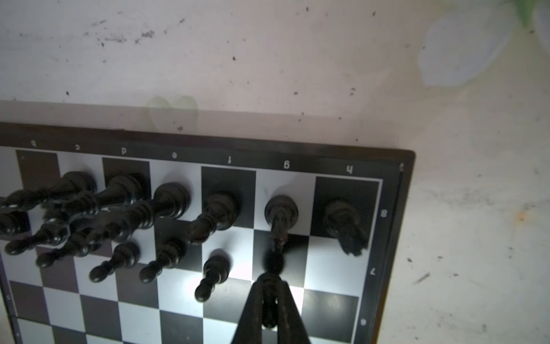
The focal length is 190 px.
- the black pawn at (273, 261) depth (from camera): 0.113 metres
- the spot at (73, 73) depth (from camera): 0.126 metres
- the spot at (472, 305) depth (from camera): 0.120 metres
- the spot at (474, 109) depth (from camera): 0.100 metres
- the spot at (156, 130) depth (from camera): 0.126 metres
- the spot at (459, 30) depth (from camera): 0.095 metres
